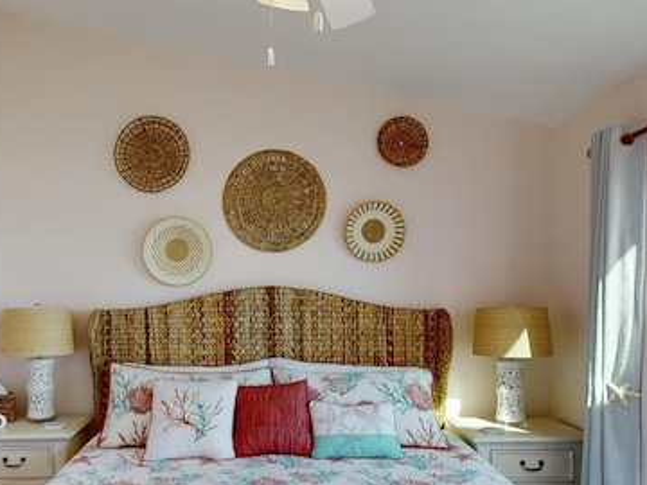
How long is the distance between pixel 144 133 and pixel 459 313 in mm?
2051

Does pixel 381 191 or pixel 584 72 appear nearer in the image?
pixel 584 72

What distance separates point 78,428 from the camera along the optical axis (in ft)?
8.19

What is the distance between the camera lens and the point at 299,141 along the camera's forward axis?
10.1ft

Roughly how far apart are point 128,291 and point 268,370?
0.93 m

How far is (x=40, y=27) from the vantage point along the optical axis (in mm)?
2979

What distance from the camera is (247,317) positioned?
9.34 ft

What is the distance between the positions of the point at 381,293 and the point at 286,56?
1.39 m

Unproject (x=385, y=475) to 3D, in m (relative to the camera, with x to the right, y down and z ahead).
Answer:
(0.24, 0.92, 2.03)

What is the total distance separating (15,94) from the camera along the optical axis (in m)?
2.92

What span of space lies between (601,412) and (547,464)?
0.46 metres

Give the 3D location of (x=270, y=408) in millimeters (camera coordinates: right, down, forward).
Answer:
(-247, 762, 2325)

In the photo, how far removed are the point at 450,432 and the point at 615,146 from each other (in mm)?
1558

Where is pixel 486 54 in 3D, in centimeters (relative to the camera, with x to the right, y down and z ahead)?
(72, -84, 261)

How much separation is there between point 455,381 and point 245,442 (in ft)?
4.45

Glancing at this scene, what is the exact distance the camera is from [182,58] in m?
3.05

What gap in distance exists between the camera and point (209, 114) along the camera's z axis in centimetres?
303

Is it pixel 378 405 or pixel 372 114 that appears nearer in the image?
pixel 378 405

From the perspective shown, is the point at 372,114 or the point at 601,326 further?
the point at 372,114

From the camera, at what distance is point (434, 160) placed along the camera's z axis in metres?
3.15

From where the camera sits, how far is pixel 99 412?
268 cm
